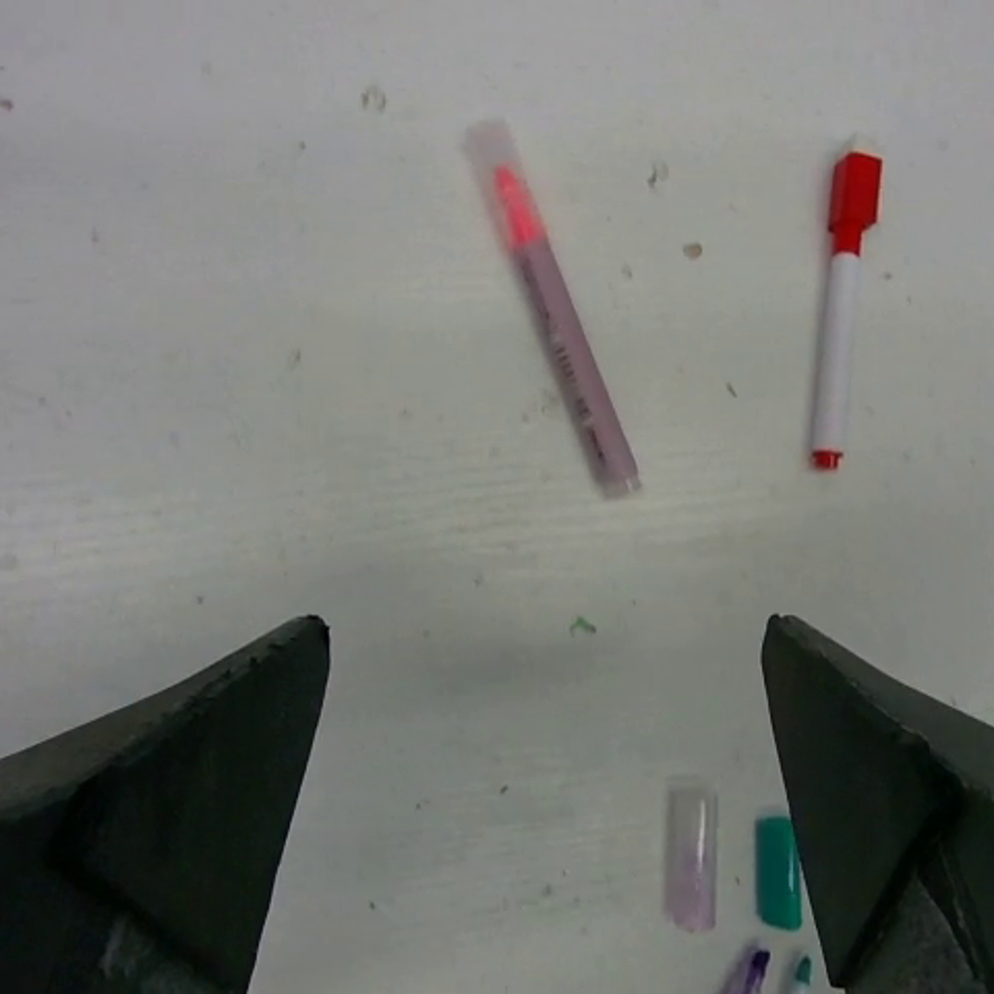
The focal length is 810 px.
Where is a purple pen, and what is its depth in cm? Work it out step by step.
Position in the image: (489, 143)
Edge pixels: (482, 122), (622, 492)
Apparent size = sqrt((622 - 482)^2 + (492 - 122)^2) = 396 px
True size: about 12.3 cm
Depth = focal length * true size / apparent size = 810 * 12.3 / 396 = 25.2 cm
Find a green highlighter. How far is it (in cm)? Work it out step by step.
Position in the image: (775, 837)
Edge pixels: (779, 816), (779, 928)
Apparent size = 928 - 816 = 112 px
True size: about 3.3 cm
Depth = focal length * true size / apparent size = 810 * 3.3 / 112 = 23.9 cm
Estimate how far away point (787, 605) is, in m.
0.258
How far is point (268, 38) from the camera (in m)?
0.236
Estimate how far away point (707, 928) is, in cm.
24.3
